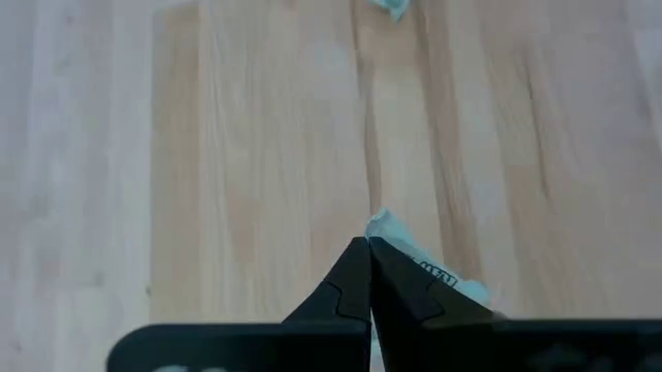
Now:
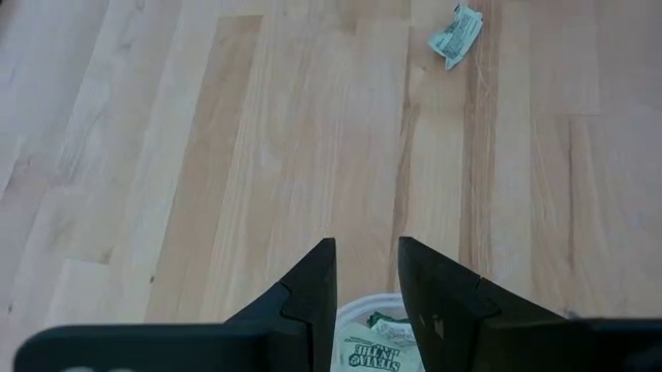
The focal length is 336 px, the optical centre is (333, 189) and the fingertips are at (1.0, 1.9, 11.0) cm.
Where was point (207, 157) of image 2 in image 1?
[174, 161]
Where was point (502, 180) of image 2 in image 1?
[467, 124]
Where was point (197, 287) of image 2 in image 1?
[193, 291]
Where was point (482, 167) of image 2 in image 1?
[445, 115]
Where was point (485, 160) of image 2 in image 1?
[447, 106]
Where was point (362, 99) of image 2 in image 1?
[316, 72]
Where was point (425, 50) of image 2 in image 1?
[368, 7]
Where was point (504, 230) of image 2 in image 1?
[477, 176]
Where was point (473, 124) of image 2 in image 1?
[429, 72]
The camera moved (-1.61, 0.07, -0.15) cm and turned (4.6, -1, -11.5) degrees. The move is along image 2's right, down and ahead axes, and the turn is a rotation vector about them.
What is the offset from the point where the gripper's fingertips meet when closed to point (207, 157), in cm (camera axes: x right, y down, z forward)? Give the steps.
Match in image 1: (174, 161)
Lens distortion: small
Without the rotation = (174, 161) rotated by (-4.6, 1, 11.5) degrees = (188, 158)
Shift in x = 188 - 207 = -19 px
Pixels from centre = 188 - 333 = -145 px
Depth = (focal length * move right - pixels from centre * move ahead) / shift = (336 * (-1.61) - (-145) * (-0.15)) / (-19) = (-540.96 - 21.75) / (-19) = -562.71 / (-19) = 29.6 cm
Right of the camera = (x - centre x) * depth / focal length = (207 - 333) * 29.6 / 336 = -11.1 cm
Down from the camera = (y - centre y) * depth / focal length = (157 - 189) * 29.6 / 336 = -2.8 cm
From the fingertips = (right, down, depth) - fingertips = (-11.1, -2.8, 29.6) - (1.0, 1.9, 11.0) = (-12.1, -4.7, 18.6) cm
Between the fingers? no
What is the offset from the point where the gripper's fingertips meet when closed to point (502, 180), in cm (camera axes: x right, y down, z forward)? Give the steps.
Match in image 1: (467, 124)
Lens distortion: small
Without the rotation = (467, 124) rotated by (-4.6, 1, 11.5) degrees = (480, 179)
Shift in x = 480 - 502 = -22 px
Pixels from centre = 480 - 333 = 147 px
Depth = (focal length * move right - pixels from centre * move ahead) / shift = (336 * (-1.61) - 147 * (-0.15)) / (-22) = (-540.96 - (-22.05)) / (-22) = -518.91 / (-22) = 23.6 cm
Right of the camera = (x - centre x) * depth / focal length = (502 - 333) * 23.6 / 336 = 11.9 cm
Down from the camera = (y - centre y) * depth / focal length = (180 - 189) * 23.6 / 336 = -0.6 cm
From the fingertips = (right, down, depth) - fingertips = (11.9, -0.6, 23.6) - (1.0, 1.9, 11.0) = (10.9, -2.5, 12.6) cm
Between the fingers? no
